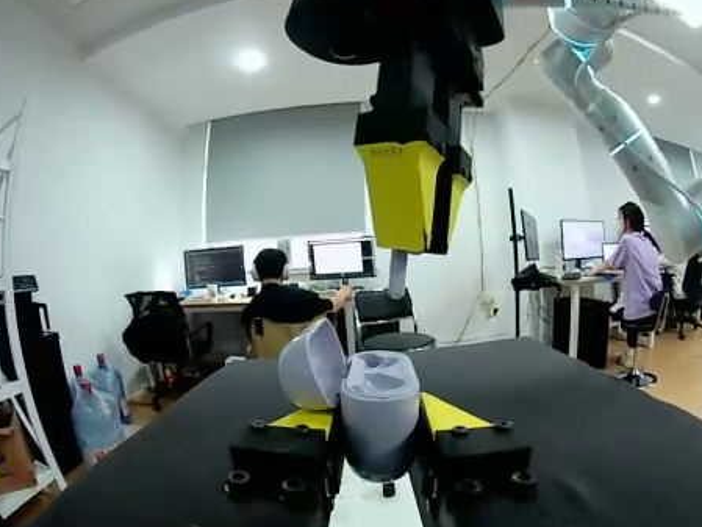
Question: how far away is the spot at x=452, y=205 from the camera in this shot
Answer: 14.1cm

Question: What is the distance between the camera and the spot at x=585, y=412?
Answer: 28.8cm

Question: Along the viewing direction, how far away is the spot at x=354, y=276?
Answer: 276.1cm

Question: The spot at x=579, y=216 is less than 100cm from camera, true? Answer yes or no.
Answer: no

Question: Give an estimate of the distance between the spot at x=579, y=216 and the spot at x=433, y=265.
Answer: 159.7cm

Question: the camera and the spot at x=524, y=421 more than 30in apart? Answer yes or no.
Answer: no

